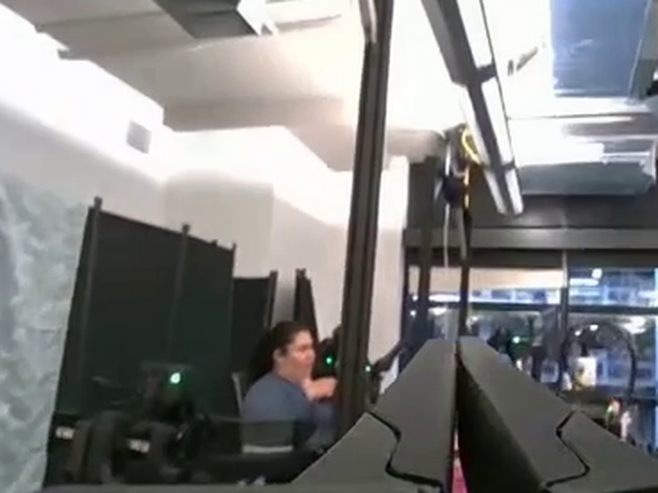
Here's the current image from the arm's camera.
Q1. The spot at pixel (526, 115) — depth? (Unit: centimeters)
A1. 384 cm

Q2. Can you tell how far the spot at pixel (453, 288) is from the camera? (Unit: centimeters)
A2. 491 cm

Q3. How far into the scene is the spot at pixel (471, 143), counting from the camera? (Unit: centimeters)
A3. 428 cm

Q4. Camera distance of the spot at pixel (320, 202)? (Unit: centimeters)
A4. 481 cm

Q5. Determine whether the spot at pixel (24, 320) is positioned farther from the camera than the spot at pixel (167, 170).
A5. Nope

Q6. How much distance separates the camera from the spot at pixel (523, 492)? (Unit: centimeters)
A6. 6 cm

Q7. What distance separates the spot at pixel (167, 170) from the spot at pixel (453, 288)? (Unit: centimeters)
A7. 247 cm

